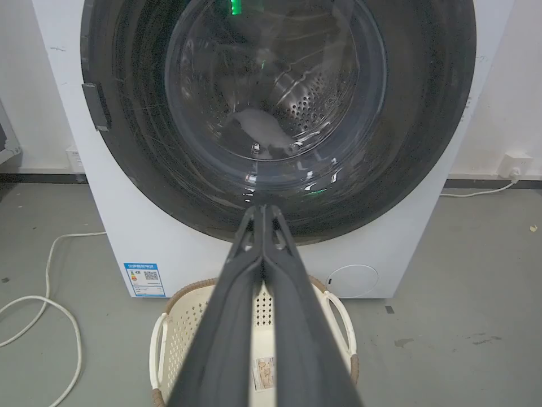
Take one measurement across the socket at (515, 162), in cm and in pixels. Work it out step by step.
Actual size ~ 10.7 cm
Edge pixels: (508, 178), (521, 152)
Size in pixels = sqrt((521 - 508)**2 + (178 - 152)**2) = 29 px
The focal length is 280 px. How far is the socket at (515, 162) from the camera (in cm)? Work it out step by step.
Distance = focal length * actual size / size in pixels = 280 * 10.7 / 29 = 103.3 cm
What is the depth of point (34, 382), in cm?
50.3
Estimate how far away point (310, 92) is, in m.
0.431
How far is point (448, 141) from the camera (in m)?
0.374
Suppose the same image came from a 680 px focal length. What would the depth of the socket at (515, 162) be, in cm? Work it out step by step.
Distance = focal length * actual size / size in pixels = 680 * 10.7 / 29 = 250.9 cm
